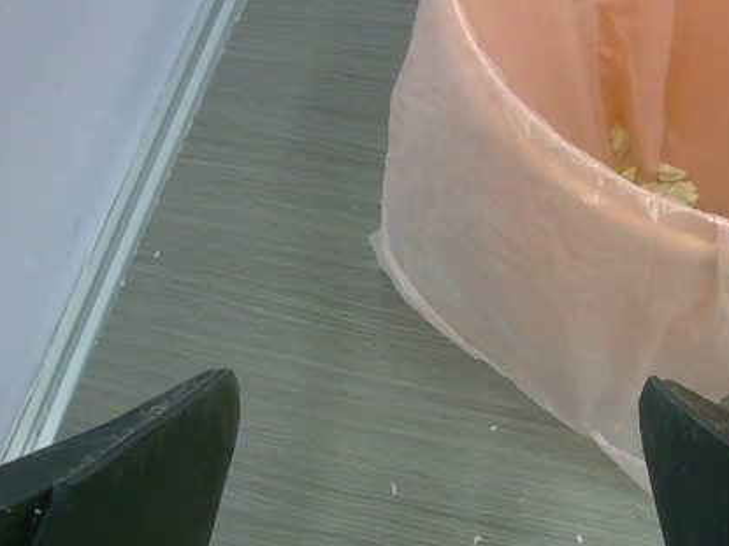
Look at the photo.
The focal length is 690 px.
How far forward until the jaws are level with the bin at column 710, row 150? 23.8 centimeters
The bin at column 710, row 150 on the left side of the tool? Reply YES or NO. NO
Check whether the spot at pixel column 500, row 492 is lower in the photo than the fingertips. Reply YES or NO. YES
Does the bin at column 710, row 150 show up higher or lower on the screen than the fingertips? higher
